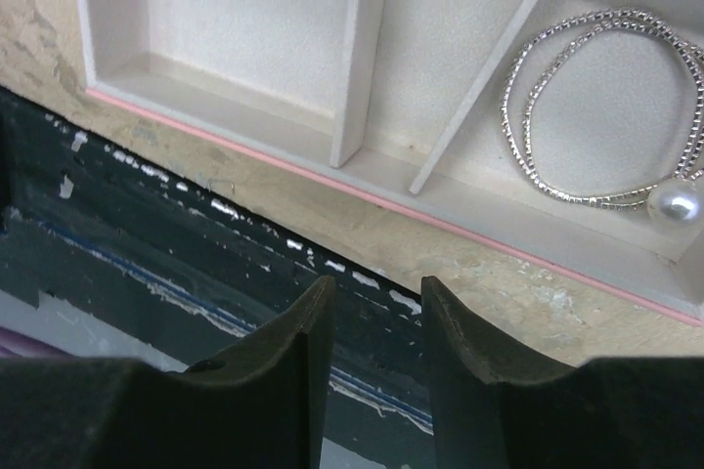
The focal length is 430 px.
The white pearl seen at (x=678, y=202) lies roughly 3.9 inches from the fingertips.
